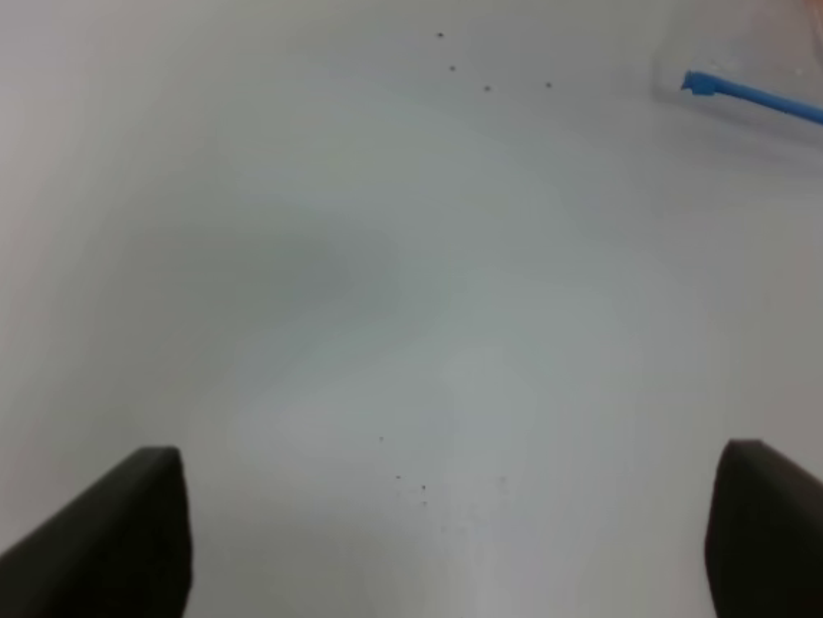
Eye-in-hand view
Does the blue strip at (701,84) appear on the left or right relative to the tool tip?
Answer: Right.
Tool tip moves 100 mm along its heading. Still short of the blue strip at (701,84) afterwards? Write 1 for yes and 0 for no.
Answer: 1
